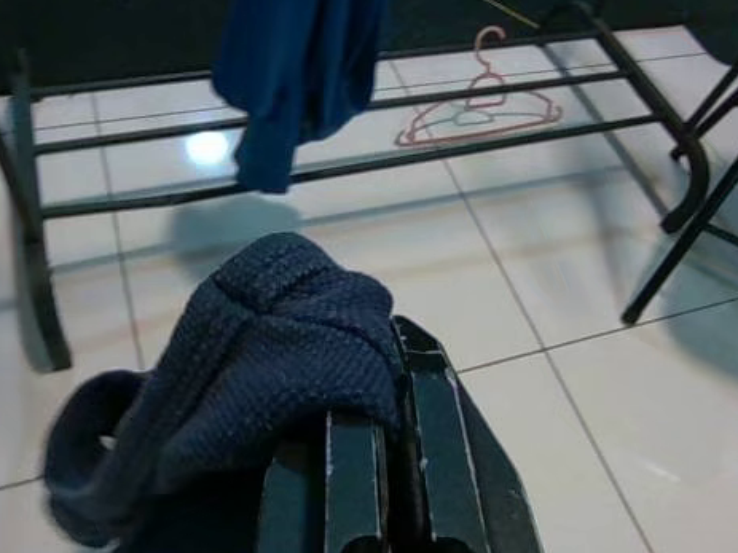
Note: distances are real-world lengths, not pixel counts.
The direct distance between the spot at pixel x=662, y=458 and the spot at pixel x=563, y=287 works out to 11 inches.
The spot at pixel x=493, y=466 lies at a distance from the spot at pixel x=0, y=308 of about 35 inches.
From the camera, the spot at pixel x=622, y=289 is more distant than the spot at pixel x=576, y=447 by 6 inches.
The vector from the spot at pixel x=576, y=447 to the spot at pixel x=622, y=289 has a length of 11 inches.
